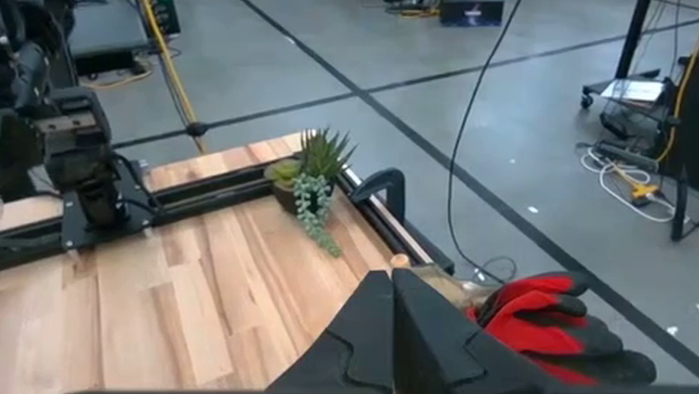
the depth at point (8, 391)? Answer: 0.51 m from the camera.
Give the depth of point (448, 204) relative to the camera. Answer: The depth is 2.22 m.
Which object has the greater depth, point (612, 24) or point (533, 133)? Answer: It's point (612, 24).
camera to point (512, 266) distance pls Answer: About 1.88 m from the camera.
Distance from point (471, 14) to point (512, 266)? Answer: Looks like 3.17 m.
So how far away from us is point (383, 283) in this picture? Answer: 0.09 m from the camera.
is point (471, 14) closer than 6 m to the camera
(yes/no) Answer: Yes
